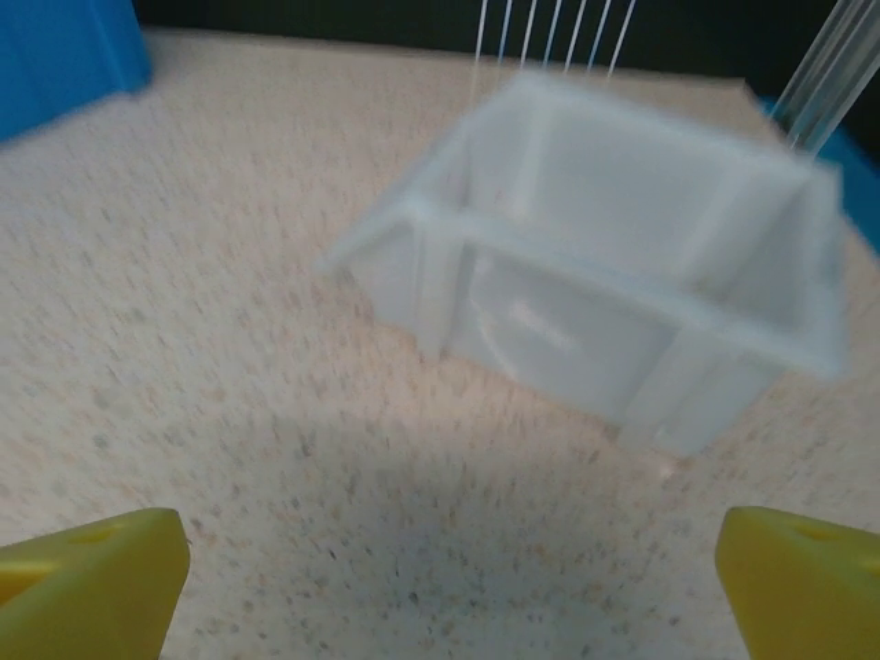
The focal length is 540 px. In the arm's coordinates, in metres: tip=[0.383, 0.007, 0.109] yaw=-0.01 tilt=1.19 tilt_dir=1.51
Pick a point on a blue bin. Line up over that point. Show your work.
Blue bin: pixel (72, 54)
Going straight down, the gripper lands at: (415, 654)
Gap right in the image ≈ -0.211 m
Gap up in the image ≈ 0.292 m
Image right, in the arm's axes = (cos(yaw), sin(yaw)) = (cos(-0.01), sin(-0.01)) = (1.000, -0.010)
Image up, in the arm's axes = (-sin(yaw), cos(yaw)) = (0.010, 1.000)
Move = gap right · image right + gap up · image up = -0.211 · (1.000, -0.010) + 0.292 · (0.010, 1.000) = (-0.208, 0.294) m
Target = tip + move = (0.383, 0.007) + (-0.208, 0.294) = (0.175, 0.301) m
Length of the move = √((-0.208)² + 0.294²) = 0.360 m
Already lined up (within 0.02 m)? 0.360 ≥ 0.02, so no
